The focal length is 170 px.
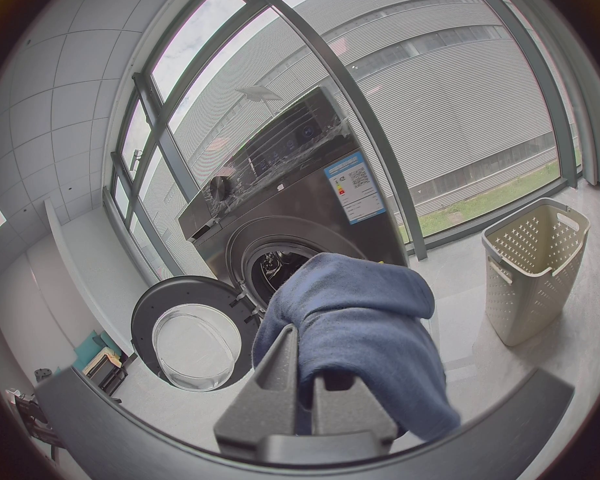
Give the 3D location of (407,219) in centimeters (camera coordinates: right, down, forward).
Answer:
(58.3, -11.0, 82.2)

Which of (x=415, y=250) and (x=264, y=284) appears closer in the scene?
(x=264, y=284)

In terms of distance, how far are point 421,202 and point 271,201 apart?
988mm

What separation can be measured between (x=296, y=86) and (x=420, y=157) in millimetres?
835

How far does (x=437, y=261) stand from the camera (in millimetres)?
797

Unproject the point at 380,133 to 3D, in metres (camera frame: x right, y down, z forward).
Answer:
(0.392, -0.512, 0.684)

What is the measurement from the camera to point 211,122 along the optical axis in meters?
1.07

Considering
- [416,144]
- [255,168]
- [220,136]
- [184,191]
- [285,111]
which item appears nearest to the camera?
[285,111]

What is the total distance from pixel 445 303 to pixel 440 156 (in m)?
0.79

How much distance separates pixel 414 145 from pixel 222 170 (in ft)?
3.26

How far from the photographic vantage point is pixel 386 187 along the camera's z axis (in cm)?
87.8

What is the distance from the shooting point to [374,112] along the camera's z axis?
0.75 m

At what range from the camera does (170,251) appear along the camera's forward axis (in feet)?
7.31

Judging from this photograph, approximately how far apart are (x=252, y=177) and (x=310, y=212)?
13.4cm

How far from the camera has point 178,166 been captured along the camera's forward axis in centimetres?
128.5

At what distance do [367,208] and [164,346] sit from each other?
0.69 meters

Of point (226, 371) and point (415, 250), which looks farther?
point (415, 250)

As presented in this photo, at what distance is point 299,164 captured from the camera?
0.905 ft

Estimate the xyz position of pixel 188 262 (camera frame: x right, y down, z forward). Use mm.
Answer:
(-1571, 326, 2107)

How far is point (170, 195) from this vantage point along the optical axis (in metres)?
1.58

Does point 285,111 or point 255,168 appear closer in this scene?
point 285,111

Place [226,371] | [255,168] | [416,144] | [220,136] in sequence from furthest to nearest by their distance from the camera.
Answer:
[220,136] > [416,144] > [226,371] > [255,168]

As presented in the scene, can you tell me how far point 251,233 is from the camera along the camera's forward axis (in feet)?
1.34
